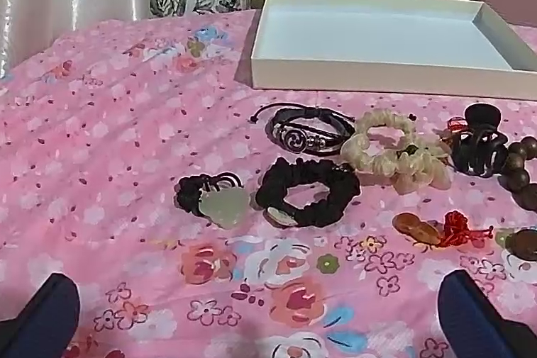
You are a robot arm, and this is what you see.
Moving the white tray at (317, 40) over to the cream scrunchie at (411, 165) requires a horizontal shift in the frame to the right.
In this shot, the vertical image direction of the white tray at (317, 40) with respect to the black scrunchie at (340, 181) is up.
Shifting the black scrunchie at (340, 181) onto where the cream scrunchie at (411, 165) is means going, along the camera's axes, 49 mm to the right, 11 mm up and 11 mm back.
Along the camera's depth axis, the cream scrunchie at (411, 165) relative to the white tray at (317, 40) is closer.
